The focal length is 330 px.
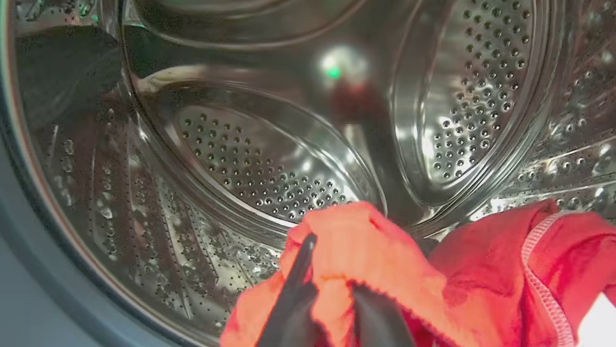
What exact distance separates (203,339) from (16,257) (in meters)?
0.13

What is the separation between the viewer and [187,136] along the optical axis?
0.40 meters

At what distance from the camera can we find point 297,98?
1.292 feet

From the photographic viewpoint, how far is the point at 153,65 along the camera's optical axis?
348 millimetres

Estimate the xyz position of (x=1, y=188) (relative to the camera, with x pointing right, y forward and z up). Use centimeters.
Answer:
(-11.5, 12.7, -0.5)

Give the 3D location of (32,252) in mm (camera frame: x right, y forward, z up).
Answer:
(-116, 143, -33)

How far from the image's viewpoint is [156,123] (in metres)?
0.37

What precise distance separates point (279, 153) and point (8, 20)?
0.31 meters

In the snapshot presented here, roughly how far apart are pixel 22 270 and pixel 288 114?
11.97 inches

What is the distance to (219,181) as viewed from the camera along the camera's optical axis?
414 millimetres

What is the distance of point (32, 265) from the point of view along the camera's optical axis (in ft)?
0.47

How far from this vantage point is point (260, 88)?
388 millimetres

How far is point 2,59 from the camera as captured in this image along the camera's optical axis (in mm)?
117

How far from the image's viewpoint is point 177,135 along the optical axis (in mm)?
390

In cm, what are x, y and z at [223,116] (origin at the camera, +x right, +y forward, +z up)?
(-9.8, 39.9, 6.6)

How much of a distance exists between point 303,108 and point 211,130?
4.41 inches
